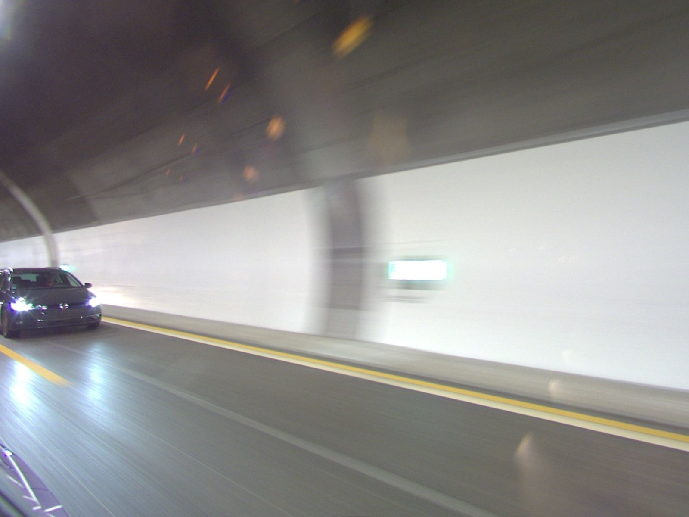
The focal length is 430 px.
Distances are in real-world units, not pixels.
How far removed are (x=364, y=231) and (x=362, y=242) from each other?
20 cm

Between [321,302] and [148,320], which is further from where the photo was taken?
[148,320]

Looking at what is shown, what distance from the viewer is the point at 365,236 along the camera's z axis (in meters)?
8.25

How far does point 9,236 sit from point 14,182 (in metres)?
8.89

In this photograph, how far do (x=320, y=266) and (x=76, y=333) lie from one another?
533 centimetres

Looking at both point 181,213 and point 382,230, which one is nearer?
point 382,230

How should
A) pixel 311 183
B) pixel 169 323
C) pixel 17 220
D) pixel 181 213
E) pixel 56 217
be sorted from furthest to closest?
pixel 17 220, pixel 56 217, pixel 181 213, pixel 169 323, pixel 311 183

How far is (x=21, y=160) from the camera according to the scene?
58.5ft

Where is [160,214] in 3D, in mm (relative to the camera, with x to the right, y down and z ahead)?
(-5743, -1350, 13655)

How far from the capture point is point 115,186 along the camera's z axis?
14712mm

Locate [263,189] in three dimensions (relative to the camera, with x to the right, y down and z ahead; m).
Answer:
(-1.84, -1.55, 9.93)

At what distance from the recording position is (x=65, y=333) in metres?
9.61

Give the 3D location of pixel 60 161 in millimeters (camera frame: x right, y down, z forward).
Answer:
(-10202, -3409, 15850)

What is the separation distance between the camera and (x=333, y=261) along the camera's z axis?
8.77 m

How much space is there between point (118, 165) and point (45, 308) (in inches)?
196

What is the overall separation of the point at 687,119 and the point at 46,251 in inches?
1048

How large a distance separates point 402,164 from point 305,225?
2848 mm

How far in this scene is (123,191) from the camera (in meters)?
14.5

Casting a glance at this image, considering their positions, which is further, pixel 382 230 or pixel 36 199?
pixel 36 199

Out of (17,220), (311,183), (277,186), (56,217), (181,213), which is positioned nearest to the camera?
(311,183)

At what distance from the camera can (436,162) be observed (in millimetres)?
6911

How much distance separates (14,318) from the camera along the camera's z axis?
1035cm

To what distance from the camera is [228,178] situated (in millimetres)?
10630
